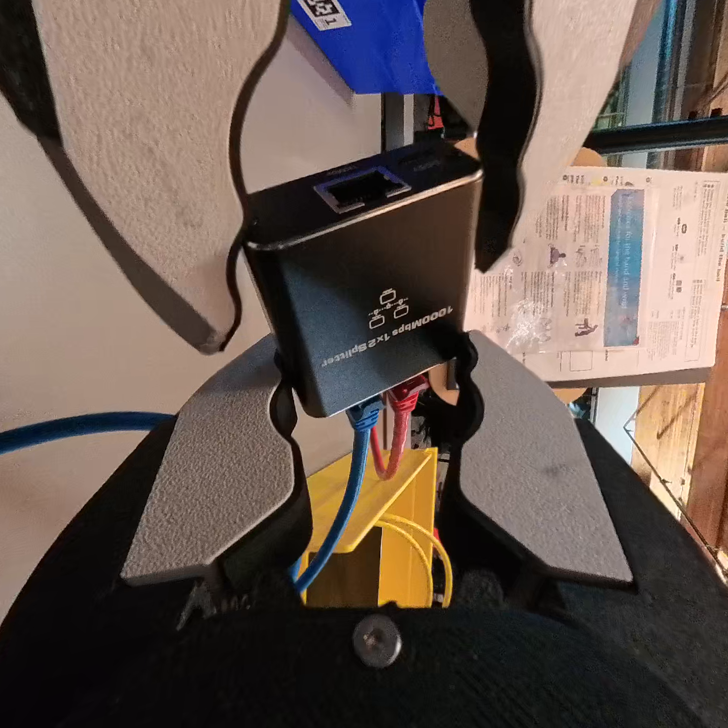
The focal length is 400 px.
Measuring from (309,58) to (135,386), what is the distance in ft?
1.069

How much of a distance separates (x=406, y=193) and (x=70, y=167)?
0.054 metres

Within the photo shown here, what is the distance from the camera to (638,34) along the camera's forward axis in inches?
3.01

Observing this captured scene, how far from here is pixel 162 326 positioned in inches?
8.91

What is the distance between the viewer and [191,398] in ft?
0.318

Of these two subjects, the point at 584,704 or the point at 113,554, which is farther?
the point at 113,554

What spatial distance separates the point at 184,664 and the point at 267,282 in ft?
0.194

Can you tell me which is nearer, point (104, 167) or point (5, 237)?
point (104, 167)

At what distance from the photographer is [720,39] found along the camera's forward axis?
15.742ft

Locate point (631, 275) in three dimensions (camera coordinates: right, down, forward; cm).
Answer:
(37.0, -12.3, 54.5)

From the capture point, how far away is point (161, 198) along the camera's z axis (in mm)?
62

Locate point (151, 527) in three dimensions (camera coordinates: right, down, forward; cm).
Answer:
(-3.6, 2.7, 6.9)

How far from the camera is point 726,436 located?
184.18 inches

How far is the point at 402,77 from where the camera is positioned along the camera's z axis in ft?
1.302

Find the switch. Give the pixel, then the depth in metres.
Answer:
[363, 291], 0.088 metres

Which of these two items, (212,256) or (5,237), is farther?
(5,237)

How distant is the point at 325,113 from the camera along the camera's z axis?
0.391m
